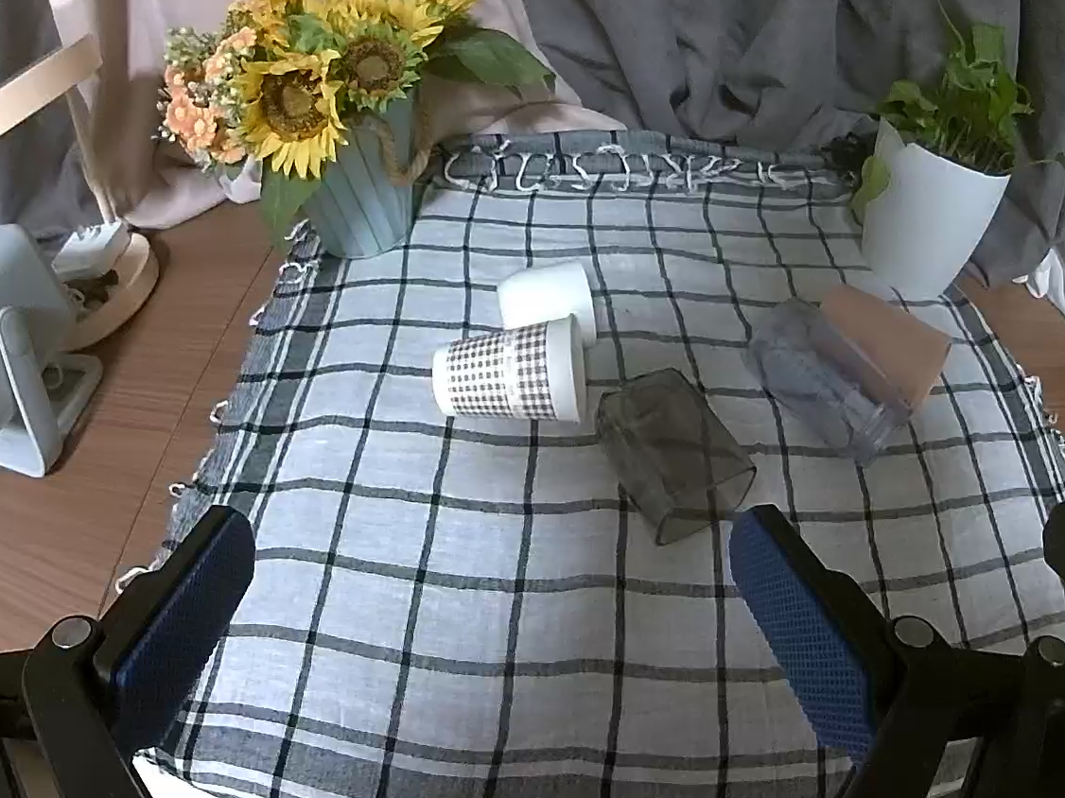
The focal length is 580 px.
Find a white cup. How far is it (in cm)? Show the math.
Pixel: (543, 294)
Endpoints: (500, 316), (592, 301)
Apparent span = sqrt((592 - 500)**2 + (316 - 301)**2) = 93 px
Physical span ~ 6.6 cm
Depth = focal length * physical span / apparent span = 580 * 6.6 / 93 = 41.2 cm
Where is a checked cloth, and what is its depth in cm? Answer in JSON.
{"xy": [463, 648], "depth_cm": 29.4}
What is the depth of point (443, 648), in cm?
29.4
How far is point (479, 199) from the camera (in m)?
0.608
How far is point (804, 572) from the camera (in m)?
0.078
